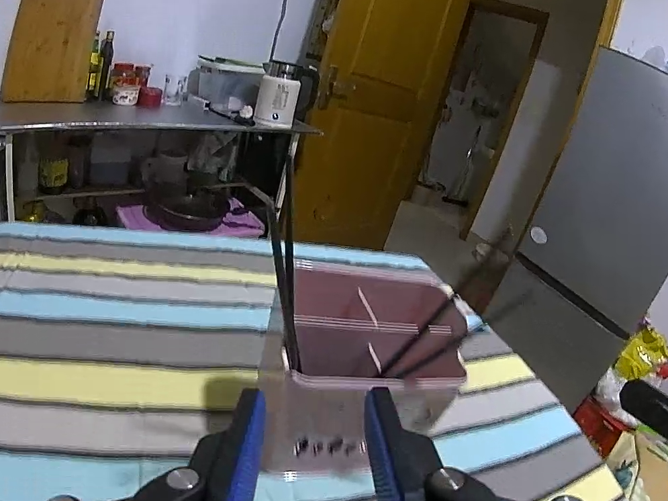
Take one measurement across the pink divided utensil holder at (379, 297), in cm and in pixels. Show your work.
True span ≈ 16.6 cm
Edge pixels: (363, 268), (363, 467)
Apparent span = 467 - 268 = 199 px
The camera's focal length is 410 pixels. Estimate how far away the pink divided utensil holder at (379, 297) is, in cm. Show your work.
Distance from the camera = focal length × true span / apparent span = 410 × 16.6 / 199 = 34.2 cm
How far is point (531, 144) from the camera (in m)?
2.608
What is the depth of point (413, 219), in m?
3.215
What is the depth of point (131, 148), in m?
1.420
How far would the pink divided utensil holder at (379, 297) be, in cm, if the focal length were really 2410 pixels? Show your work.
Distance from the camera = focal length × true span / apparent span = 2410 × 16.6 / 199 = 201.0 cm
